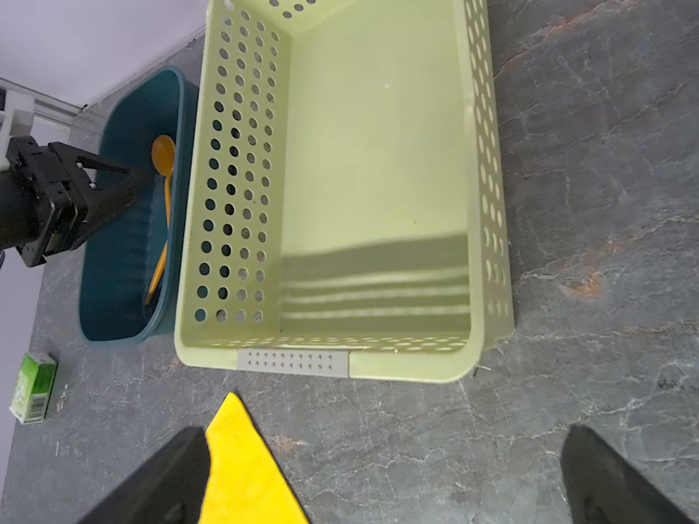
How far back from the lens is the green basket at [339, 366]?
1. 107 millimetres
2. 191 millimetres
2. 191 millimetres
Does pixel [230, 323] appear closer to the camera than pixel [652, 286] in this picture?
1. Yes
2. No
2. No
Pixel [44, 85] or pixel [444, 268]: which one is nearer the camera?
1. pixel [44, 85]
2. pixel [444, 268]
2. pixel [444, 268]
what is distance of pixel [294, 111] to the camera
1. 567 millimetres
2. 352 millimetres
2. 352 millimetres
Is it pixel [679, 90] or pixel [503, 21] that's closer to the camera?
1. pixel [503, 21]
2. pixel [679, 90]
2. pixel [679, 90]
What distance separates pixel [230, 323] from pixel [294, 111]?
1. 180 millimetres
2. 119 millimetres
1. 180 millimetres
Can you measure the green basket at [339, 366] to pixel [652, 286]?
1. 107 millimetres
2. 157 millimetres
2. 157 millimetres
